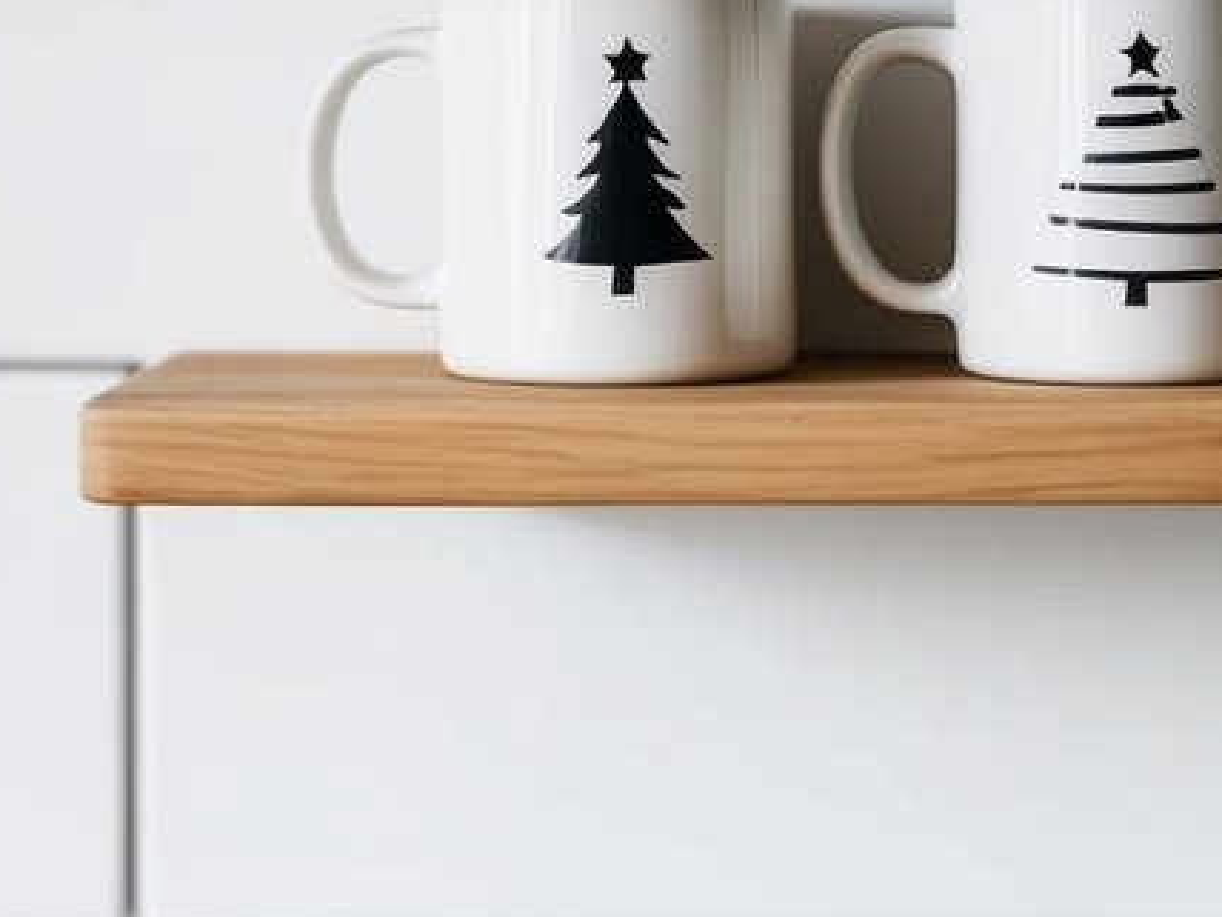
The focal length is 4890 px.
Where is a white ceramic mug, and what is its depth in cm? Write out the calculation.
Pixel: (595, 175)
Opposite edges: (338, 61), (792, 267)
Size in pixels = √((792 - 338)² + (267 - 61)²) = 499 px
Physical size ≈ 11.8 cm
Depth = focal length · physical size / size in pixels = 4890 · 11.8 / 499 = 115.6 cm
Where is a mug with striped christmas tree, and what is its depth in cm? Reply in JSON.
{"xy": [1103, 175], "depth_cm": 114.6}
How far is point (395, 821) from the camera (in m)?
1.243
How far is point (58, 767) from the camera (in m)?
1.244
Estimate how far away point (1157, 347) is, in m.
1.146
